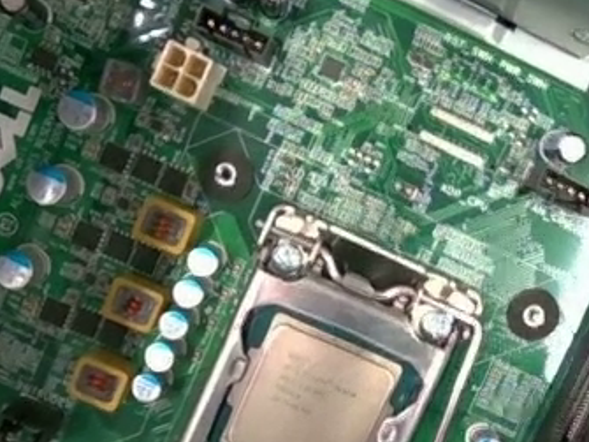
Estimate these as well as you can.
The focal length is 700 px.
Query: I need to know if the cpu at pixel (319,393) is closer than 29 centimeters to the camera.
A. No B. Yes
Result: B.
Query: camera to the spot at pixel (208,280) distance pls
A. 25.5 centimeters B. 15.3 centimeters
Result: B.
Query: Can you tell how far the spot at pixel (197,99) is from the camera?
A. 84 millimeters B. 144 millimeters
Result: B.
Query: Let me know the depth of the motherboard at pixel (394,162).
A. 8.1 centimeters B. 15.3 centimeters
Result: B.
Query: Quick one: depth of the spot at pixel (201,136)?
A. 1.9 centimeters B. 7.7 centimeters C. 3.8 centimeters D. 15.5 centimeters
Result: D.
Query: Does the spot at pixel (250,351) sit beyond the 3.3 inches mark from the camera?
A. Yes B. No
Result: A.
